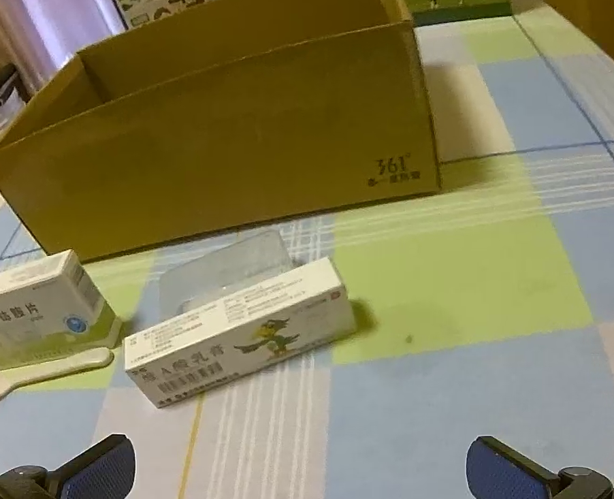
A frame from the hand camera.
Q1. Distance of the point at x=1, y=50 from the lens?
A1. ~148.7 cm

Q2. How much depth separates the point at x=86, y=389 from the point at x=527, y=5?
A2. ~29.9 cm

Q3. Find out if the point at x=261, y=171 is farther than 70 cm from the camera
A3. no

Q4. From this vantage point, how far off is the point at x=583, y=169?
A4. ~34.1 cm

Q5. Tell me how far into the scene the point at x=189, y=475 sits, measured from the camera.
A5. ~24.2 cm

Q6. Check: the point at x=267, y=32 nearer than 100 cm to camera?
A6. yes

